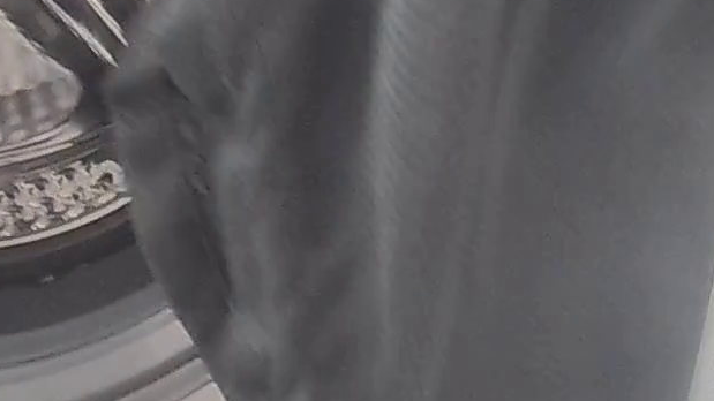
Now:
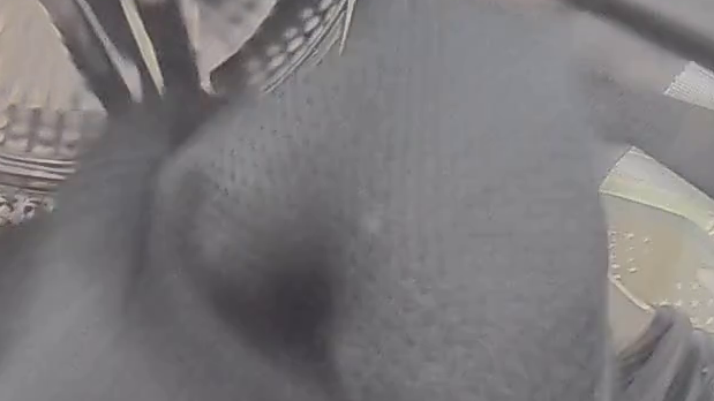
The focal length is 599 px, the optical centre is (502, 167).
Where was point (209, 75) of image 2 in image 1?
[153, 5]
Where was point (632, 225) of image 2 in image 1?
hidden
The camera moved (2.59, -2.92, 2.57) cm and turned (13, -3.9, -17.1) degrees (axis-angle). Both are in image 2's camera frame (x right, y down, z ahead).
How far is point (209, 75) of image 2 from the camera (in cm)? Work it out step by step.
Match in image 1: (153, 5)
Lens distortion: too large to triangulate
Depth by eye ≈ 51.1 cm
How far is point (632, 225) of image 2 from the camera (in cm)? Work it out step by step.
Match in image 1: hidden, so can't triangulate
Depth by eye ≈ 92.8 cm
